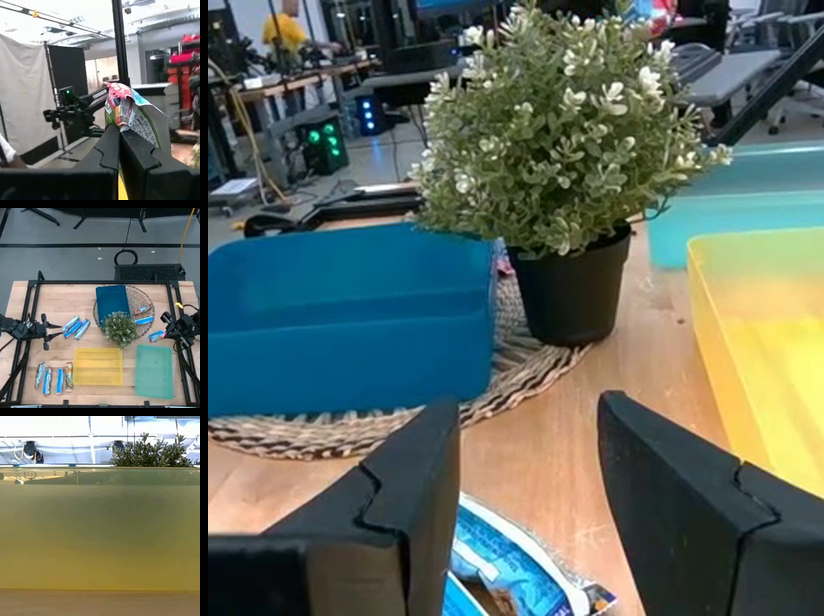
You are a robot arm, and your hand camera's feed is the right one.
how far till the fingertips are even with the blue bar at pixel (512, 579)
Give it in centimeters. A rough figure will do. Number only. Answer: 8
